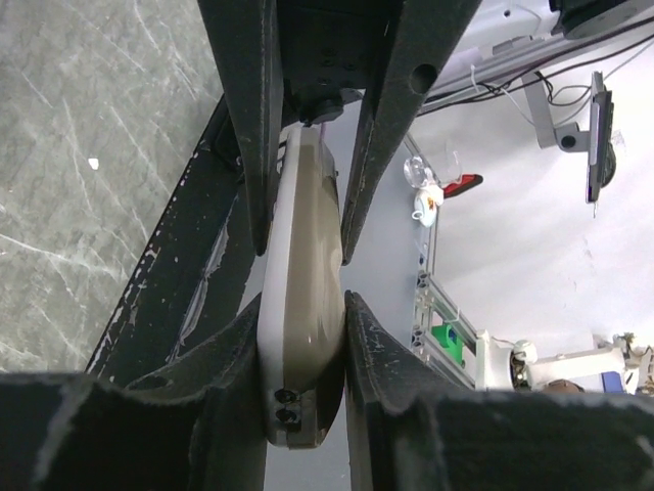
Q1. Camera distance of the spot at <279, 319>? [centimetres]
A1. 10.1 centimetres

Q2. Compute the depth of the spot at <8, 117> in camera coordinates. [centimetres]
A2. 32.1 centimetres

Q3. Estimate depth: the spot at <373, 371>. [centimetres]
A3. 8.1 centimetres

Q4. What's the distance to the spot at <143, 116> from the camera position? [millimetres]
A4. 416 millimetres

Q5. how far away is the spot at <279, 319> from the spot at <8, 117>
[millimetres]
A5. 332 millimetres

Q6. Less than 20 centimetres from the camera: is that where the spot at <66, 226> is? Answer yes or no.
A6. no

